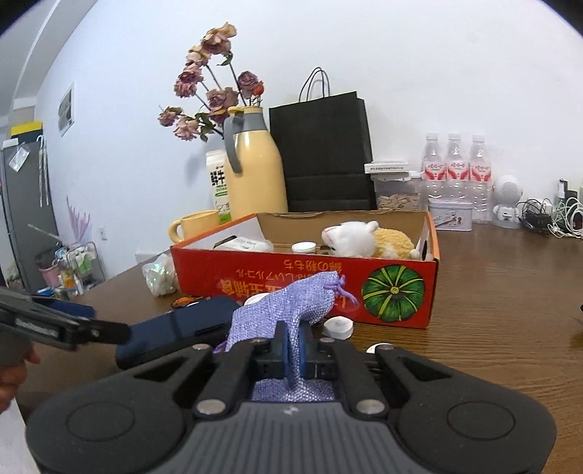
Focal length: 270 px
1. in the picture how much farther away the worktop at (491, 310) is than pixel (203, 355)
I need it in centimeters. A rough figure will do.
16 centimeters.
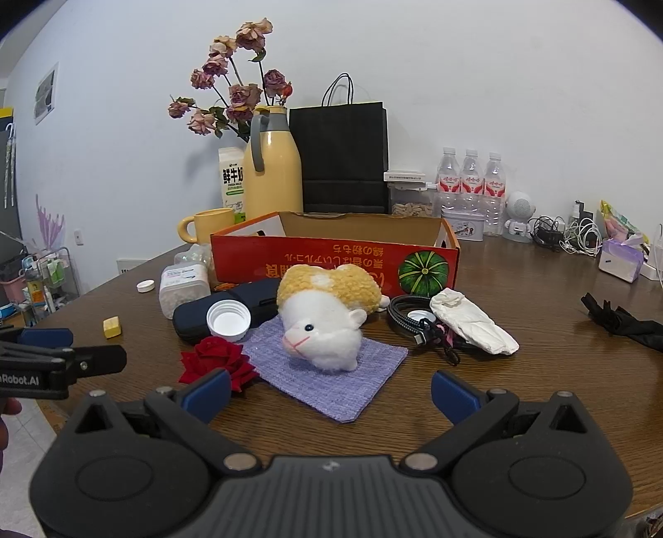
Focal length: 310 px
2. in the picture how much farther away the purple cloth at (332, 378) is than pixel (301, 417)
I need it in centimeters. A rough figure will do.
4 centimeters.
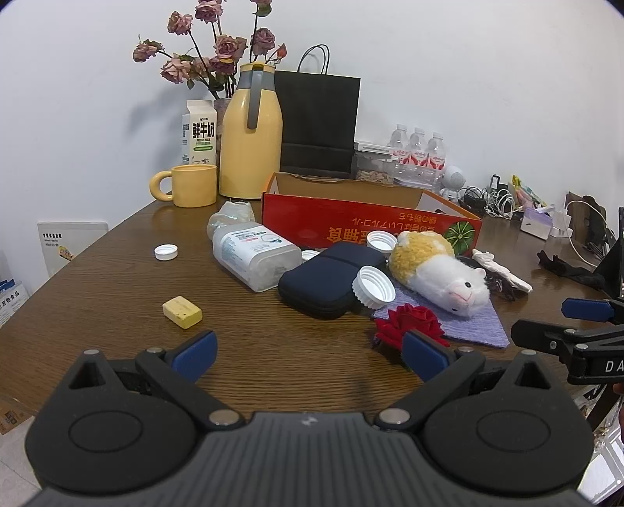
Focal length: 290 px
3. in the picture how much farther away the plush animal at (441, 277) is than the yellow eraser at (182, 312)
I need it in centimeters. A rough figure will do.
4 centimeters.
